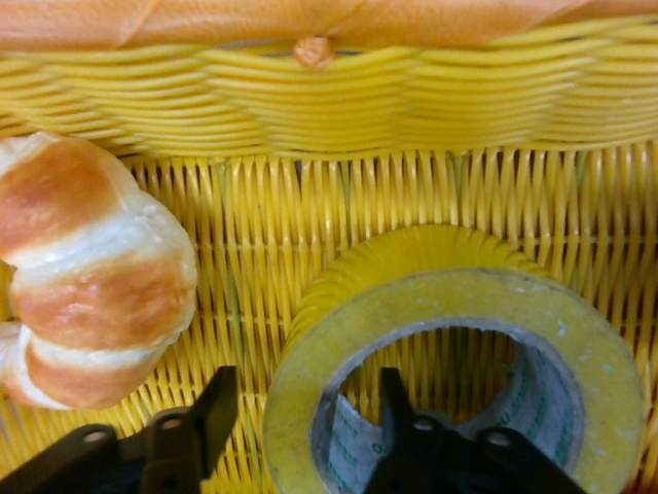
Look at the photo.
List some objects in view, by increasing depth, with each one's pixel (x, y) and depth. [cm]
yellow tape roll: [574, 388], 11.3 cm
croissant: [104, 279], 11.3 cm
yellow wicker basket: [544, 141], 13.4 cm

